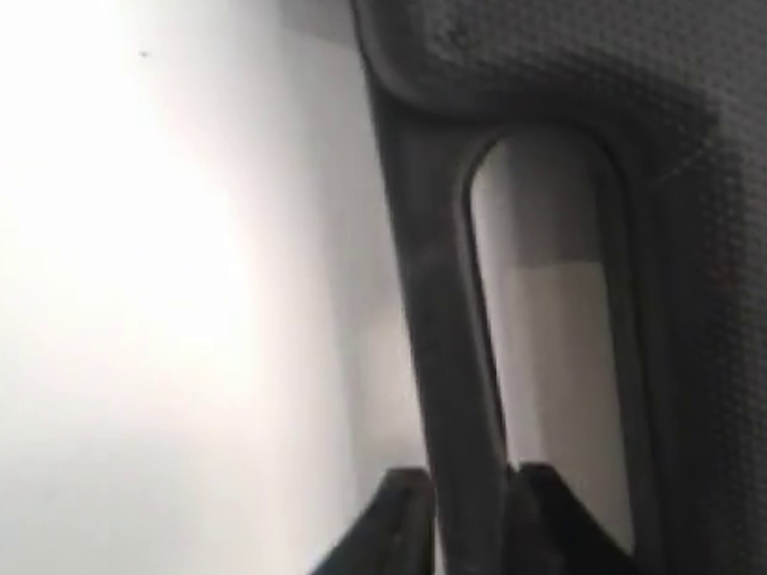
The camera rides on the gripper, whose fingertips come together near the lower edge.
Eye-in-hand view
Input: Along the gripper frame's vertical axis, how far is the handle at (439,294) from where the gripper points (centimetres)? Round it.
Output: Shift 3 cm up.
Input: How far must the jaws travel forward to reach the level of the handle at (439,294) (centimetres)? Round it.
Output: That'd be 3 cm.
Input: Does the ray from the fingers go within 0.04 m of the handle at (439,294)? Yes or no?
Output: yes
